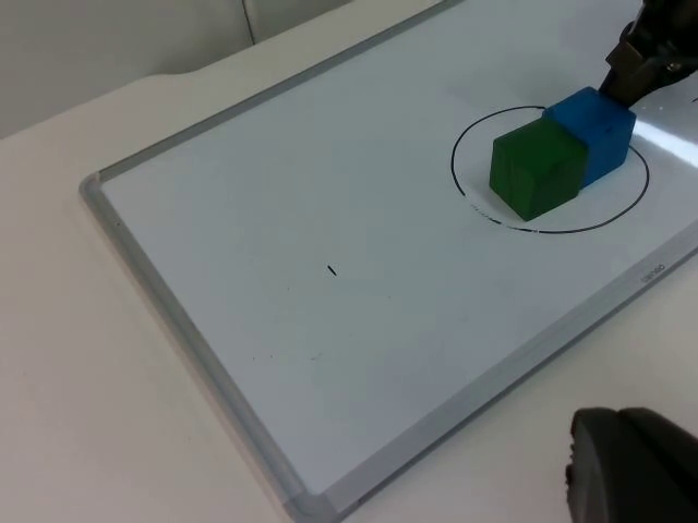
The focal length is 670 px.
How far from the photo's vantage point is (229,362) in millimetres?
463

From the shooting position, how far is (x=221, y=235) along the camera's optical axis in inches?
21.44

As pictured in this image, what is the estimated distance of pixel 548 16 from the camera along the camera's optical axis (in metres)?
0.696

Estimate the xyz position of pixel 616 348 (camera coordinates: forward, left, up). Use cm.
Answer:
(44.0, -17.2, -4.9)

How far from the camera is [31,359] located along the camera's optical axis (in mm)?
488

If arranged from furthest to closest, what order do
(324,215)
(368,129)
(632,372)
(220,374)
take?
1. (368,129)
2. (324,215)
3. (220,374)
4. (632,372)

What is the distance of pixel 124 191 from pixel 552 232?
365 mm

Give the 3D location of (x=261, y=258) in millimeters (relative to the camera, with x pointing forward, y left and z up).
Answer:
(523, 72, 12)

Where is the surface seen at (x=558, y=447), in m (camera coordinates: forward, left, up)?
(0.400, -0.122, -0.103)

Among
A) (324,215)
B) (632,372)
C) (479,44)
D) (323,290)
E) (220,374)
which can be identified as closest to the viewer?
(632,372)

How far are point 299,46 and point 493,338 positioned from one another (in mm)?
424

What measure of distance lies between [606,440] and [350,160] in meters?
0.500

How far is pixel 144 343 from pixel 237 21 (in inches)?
16.66

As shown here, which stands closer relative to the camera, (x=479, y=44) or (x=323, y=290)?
(x=323, y=290)

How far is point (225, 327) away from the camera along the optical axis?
19.04 inches

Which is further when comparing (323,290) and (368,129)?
(368,129)

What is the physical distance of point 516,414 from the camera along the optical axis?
41.7cm

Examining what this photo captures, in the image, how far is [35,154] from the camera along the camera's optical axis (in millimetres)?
647

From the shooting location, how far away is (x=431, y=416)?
420 mm

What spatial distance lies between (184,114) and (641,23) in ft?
1.362

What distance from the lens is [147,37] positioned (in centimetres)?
70.1

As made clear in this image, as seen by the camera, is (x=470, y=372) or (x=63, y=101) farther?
(x=63, y=101)

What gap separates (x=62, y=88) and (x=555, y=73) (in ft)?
1.594
